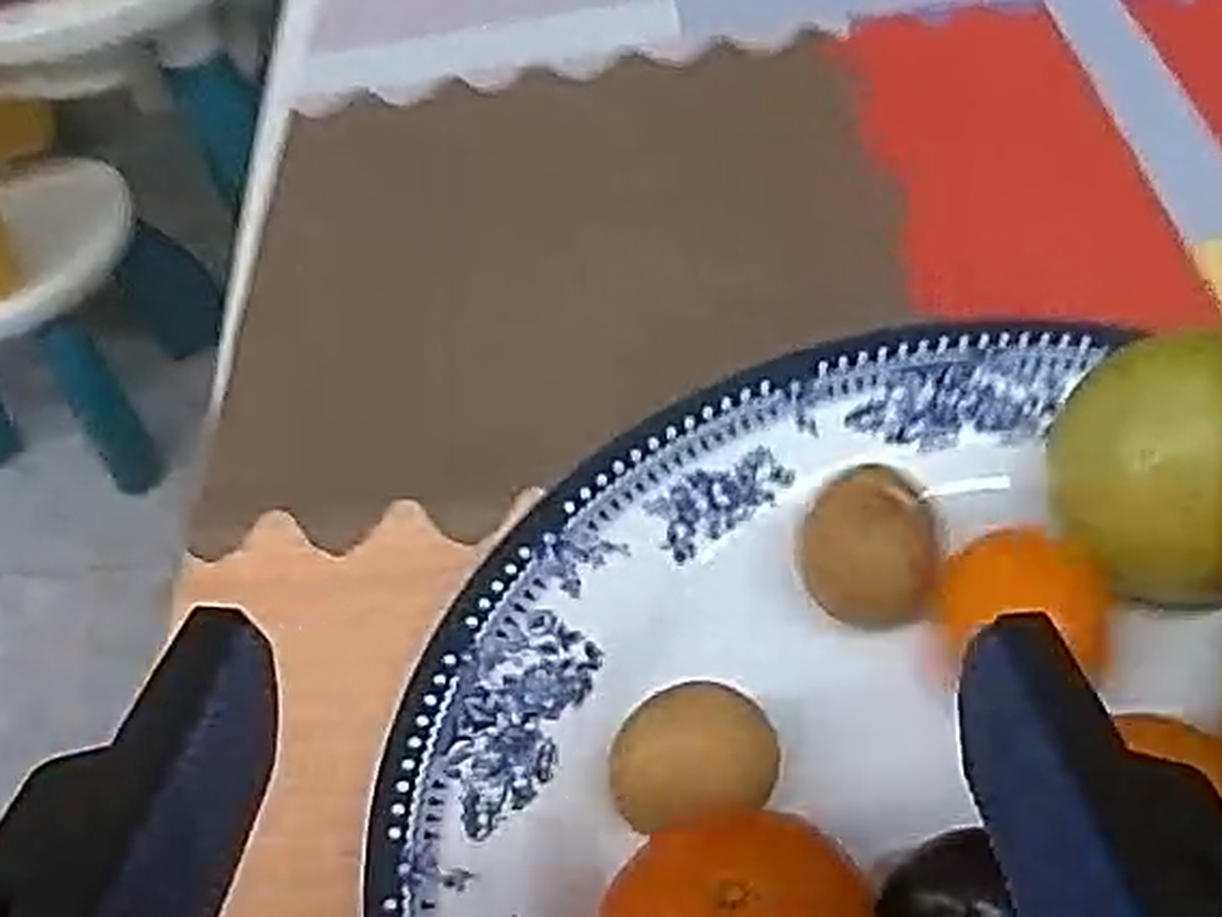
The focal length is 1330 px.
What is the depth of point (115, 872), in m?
0.079
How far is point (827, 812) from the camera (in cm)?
20.6
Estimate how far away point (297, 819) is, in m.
0.218
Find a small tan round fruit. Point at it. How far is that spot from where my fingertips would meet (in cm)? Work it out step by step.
Where the fingertips would meet: pixel (615, 643), depth ~ 13.1 cm
Small tan round fruit: pixel (698, 752), depth ~ 19.9 cm
Forward = object depth - fingertip depth = 19.9 - 13.1 = 6.8 cm
Right of the fingertips ~ 1.3 cm
Down from the fingertips ~ 3.6 cm
Distance = sqrt(forward**2 + right**2 + down**2) = sqrt(6.8**2 + 1.3**2 + 3.6**2) = 7.8 cm
